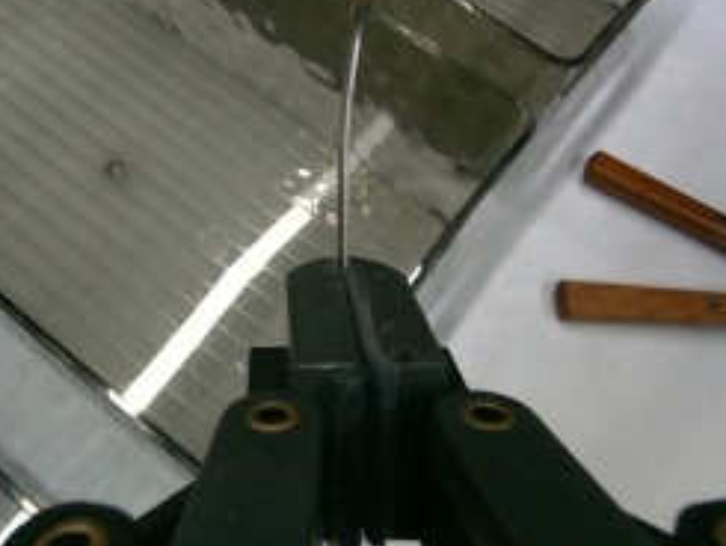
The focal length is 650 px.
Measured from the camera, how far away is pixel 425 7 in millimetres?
238

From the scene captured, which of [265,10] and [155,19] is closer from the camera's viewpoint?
[265,10]

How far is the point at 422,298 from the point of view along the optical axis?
0.878ft

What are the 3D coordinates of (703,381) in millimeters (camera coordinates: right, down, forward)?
(136, 44, 277)

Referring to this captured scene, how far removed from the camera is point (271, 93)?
29.0 centimetres

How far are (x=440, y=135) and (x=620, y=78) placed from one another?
0.14 m

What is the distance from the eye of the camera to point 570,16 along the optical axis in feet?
1.16

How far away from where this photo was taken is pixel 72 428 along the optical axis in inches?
8.59

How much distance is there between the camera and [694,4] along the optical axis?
0.37 m

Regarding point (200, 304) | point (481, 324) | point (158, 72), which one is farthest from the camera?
point (158, 72)

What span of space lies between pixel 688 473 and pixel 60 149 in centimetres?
28.3

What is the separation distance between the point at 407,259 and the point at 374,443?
19.6cm

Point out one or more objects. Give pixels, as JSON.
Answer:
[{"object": "metal utensil", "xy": [348, 75]}]

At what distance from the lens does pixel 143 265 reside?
0.25 m

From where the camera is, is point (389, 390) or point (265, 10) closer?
point (389, 390)

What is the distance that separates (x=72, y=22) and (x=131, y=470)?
8.34 inches

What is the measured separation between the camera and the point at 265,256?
26.1cm

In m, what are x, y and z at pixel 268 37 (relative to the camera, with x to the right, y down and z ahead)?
(-0.040, -0.098, 0.264)
